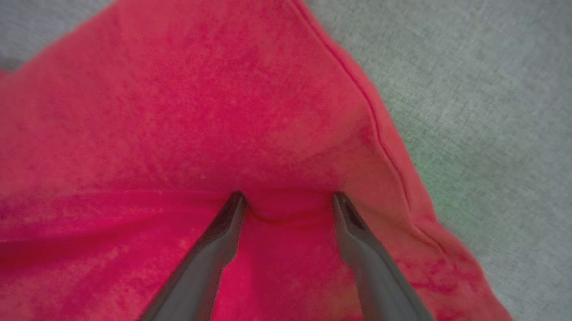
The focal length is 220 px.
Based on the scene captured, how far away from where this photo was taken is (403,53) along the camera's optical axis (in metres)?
0.092

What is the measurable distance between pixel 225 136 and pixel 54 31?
8.6cm

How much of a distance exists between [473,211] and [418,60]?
0.074 meters

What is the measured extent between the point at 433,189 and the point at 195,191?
107 millimetres

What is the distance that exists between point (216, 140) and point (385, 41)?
0.083 m

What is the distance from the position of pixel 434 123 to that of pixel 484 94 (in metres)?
0.026

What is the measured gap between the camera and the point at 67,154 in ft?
0.308

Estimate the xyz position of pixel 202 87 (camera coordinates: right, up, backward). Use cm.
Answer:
(-3.5, 3.1, -9.4)

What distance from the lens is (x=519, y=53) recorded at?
9.2cm

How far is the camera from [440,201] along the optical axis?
100 millimetres

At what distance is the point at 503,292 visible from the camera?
10.5cm

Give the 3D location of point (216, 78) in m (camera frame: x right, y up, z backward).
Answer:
(-0.029, 0.034, -0.091)

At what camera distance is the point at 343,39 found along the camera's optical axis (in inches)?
3.55

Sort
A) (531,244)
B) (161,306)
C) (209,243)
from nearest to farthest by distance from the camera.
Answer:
(161,306) < (209,243) < (531,244)

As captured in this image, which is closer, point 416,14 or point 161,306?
point 161,306

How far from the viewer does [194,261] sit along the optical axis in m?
0.069

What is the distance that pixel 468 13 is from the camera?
90 millimetres

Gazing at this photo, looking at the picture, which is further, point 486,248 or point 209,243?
point 486,248

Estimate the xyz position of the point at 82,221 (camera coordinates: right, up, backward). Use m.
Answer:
(-0.096, -0.029, -0.100)

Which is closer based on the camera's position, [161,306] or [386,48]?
[161,306]

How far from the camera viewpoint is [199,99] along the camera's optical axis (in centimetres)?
9.6

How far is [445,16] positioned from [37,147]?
7.34 inches

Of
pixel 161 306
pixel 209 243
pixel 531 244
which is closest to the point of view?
pixel 161 306
